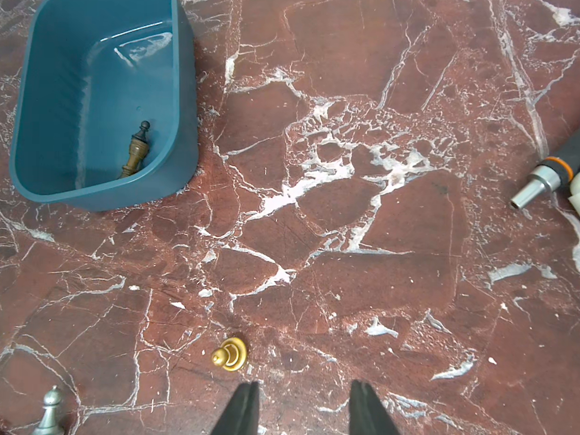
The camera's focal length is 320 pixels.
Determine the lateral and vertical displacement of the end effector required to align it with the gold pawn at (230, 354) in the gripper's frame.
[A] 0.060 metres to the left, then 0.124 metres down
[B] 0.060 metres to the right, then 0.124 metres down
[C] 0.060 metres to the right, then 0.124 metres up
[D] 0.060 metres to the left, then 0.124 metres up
A
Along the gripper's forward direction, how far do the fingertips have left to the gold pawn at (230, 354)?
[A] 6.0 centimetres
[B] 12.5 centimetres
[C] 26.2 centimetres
B
